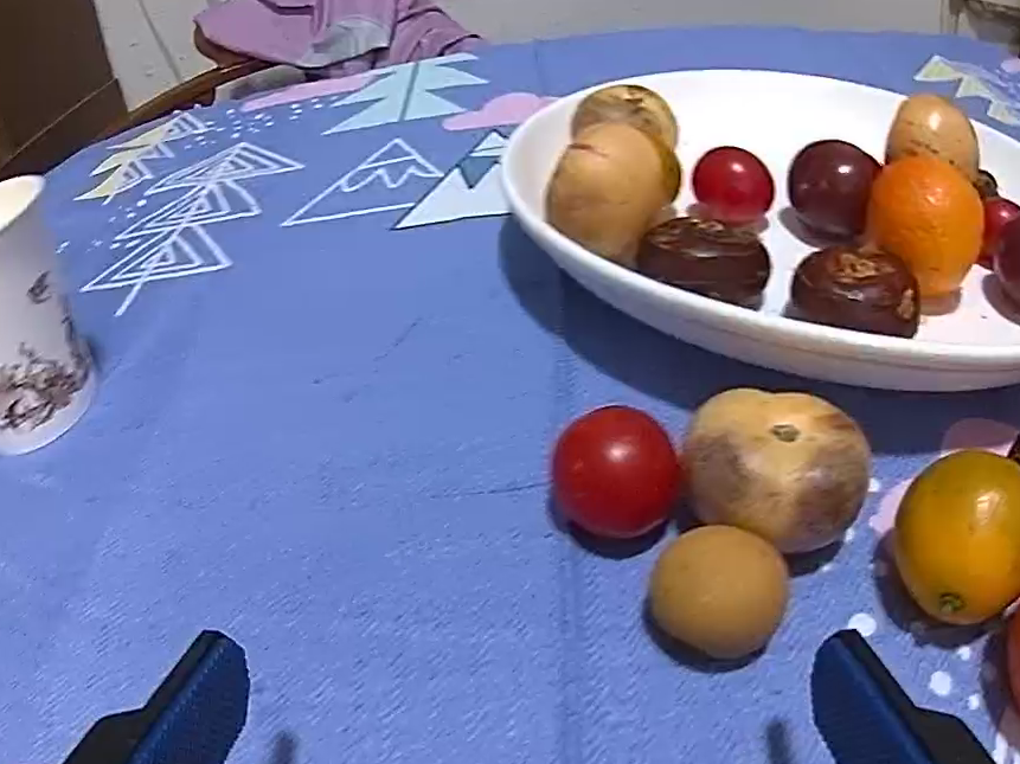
To push the red tomato seen at column 614, row 470 toward the yellow citrus, which side of the red tomato seen at column 614, row 470 does my hand go on, right or left, from the camera's view? Format: JSON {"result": "left"}
A sideways reach starts at the large tan fruit seen at column 777, row 468 and ends at the red tomato seen at column 614, row 470. Which image direction is that, right or left? Format: JSON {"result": "left"}
If this photo were printed as a transparency, would the yellow citrus appear on the right or left when viewed face-up? Format: JSON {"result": "right"}
